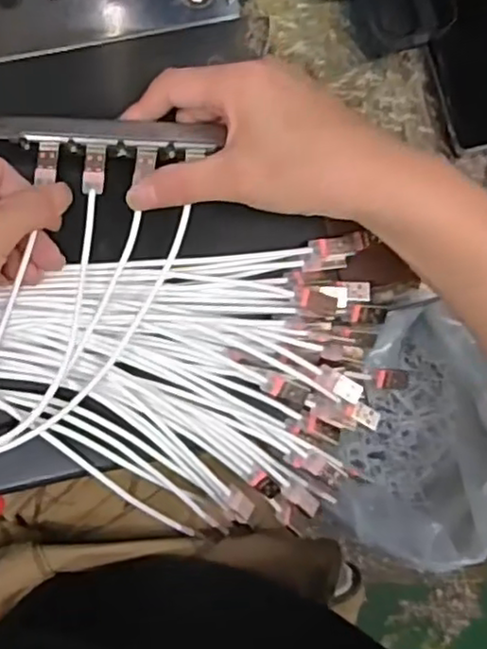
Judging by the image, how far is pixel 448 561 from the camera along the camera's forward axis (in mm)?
793

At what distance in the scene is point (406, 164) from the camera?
1.138ft

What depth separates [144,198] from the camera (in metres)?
0.364

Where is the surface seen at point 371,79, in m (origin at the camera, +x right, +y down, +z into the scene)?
(0.078, -0.155, 0.431)

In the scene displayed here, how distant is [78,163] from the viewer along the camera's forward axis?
0.377 metres

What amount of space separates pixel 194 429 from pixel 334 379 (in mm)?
86

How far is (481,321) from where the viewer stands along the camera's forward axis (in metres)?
0.369

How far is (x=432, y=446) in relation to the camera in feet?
3.543

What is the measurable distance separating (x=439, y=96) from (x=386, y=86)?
0.111 feet

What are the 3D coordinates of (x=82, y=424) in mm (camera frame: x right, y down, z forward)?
(-92, 56, 372)

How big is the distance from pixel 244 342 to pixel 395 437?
28.41 inches

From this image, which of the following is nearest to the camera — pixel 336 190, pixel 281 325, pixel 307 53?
pixel 336 190

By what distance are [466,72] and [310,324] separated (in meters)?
0.215

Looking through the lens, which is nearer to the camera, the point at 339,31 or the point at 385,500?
the point at 339,31

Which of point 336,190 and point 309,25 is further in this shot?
point 309,25

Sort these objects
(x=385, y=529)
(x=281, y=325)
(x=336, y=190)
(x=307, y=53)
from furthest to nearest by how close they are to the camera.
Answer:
(x=385, y=529)
(x=307, y=53)
(x=281, y=325)
(x=336, y=190)

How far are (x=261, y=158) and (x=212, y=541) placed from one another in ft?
0.956

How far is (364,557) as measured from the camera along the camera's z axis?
1270mm

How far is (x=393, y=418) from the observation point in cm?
105.4

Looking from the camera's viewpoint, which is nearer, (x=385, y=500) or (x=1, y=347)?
(x=1, y=347)

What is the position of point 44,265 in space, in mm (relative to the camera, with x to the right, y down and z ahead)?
(-115, -34, 371)

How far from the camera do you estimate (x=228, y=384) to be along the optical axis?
391mm
